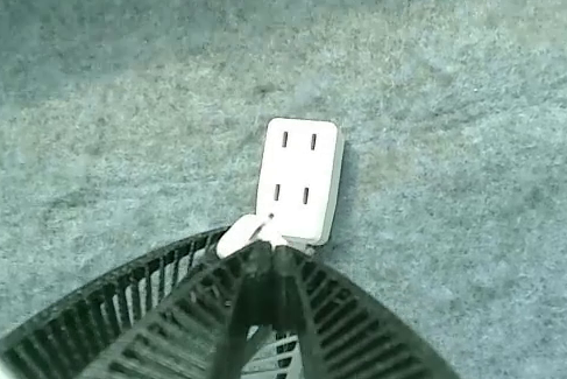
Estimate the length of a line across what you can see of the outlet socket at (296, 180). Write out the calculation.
Physical size ≈ 3.2 cm
Endpoints: (260, 175), (338, 187)
Size in pixels = √((338 − 260)² + (187 − 175)²) = 79 px
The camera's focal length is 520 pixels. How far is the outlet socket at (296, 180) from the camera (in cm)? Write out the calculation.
Distance from the camera = focal length × physical size / size in pixels = 520 × 3.2 / 79 = 21.1 cm
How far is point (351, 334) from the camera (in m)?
0.097
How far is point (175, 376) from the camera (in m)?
0.086
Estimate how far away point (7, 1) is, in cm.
26.6
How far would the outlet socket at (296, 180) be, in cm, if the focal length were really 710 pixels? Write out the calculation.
Distance from the camera = focal length × physical size / size in pixels = 710 × 3.2 / 79 = 28.8 cm
